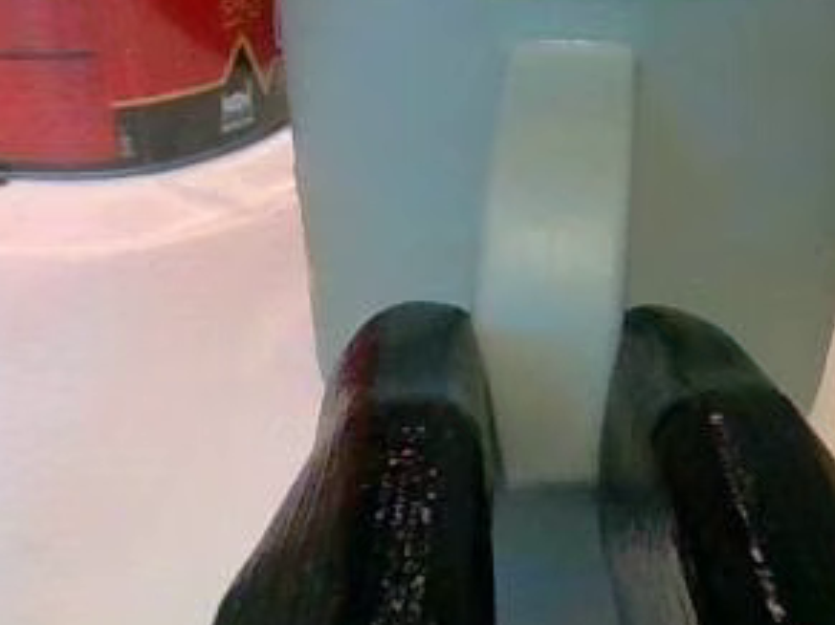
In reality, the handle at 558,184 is 1.1 centimetres wide.
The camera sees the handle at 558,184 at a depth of 9.8 centimetres.
